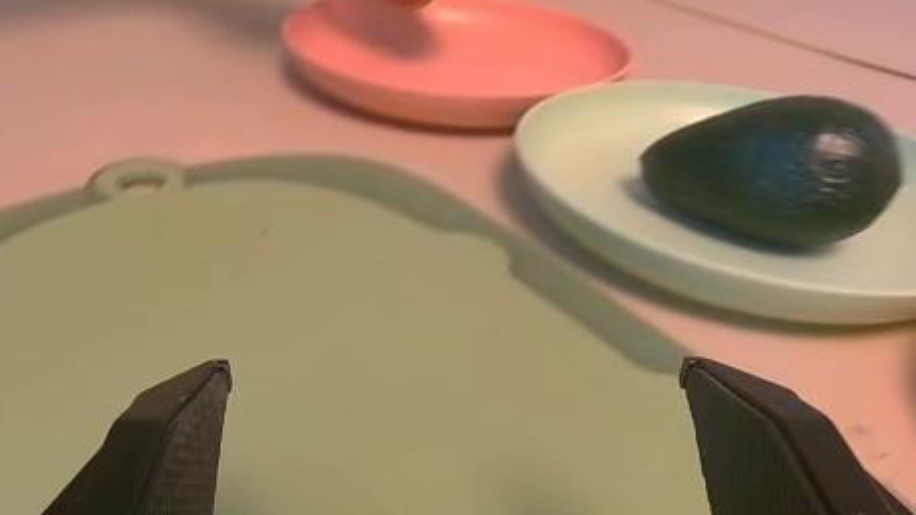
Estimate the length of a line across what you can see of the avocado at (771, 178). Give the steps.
Actual size ≈ 4.9 cm
Edge pixels: (771, 101), (771, 245)
Size in the image = 245 - 101 = 144 px
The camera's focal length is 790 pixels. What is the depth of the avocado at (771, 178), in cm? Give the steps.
Depth = focal length × actual size / size in the image = 790 × 4.9 / 144 = 26.9 cm
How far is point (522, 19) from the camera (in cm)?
46.9
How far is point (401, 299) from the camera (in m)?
0.248
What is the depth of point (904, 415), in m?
0.221
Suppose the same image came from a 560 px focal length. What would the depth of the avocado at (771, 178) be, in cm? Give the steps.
Depth = focal length × actual size / size in the image = 560 × 4.9 / 144 = 19.1 cm
